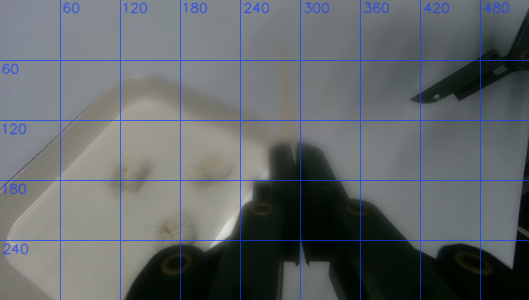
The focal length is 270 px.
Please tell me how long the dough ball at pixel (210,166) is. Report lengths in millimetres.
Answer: 28
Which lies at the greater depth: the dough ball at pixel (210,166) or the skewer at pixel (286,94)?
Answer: skewer
